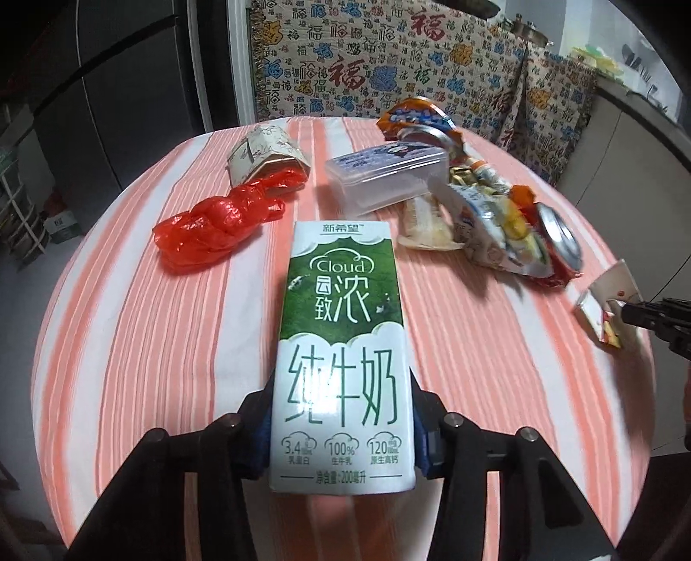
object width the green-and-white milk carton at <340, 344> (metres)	0.05
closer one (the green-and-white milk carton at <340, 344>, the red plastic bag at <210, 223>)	green-and-white milk carton
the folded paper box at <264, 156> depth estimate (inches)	8
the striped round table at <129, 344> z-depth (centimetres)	13
